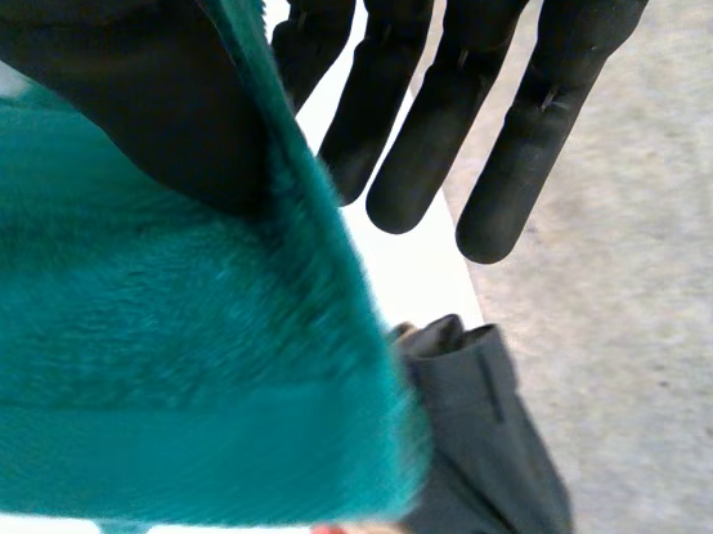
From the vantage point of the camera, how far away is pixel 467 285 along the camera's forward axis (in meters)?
0.753

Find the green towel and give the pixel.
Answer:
[143,381]

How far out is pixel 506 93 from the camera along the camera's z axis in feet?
2.166

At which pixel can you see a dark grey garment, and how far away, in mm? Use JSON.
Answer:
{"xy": [489, 458], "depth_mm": 328}

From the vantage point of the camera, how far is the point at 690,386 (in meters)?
0.650

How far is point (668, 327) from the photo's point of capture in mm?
644

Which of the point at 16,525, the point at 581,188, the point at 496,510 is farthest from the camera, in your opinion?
the point at 581,188

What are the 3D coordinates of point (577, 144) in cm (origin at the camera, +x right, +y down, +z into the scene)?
(27.4, -15.2, 63.6)

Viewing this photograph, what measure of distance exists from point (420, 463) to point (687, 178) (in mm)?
484

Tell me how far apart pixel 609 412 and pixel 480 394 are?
0.469m

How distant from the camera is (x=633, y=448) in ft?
2.320

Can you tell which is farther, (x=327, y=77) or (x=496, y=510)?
(x=327, y=77)

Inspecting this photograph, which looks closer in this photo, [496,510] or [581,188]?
[496,510]

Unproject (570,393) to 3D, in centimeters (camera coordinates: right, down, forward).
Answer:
(30.0, 17.6, 73.1)

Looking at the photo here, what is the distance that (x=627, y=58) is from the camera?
584mm

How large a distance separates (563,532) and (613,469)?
0.465 m

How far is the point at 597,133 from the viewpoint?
0.621m

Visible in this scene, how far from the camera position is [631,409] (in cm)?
69.5

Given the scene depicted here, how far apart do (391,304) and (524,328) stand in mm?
274
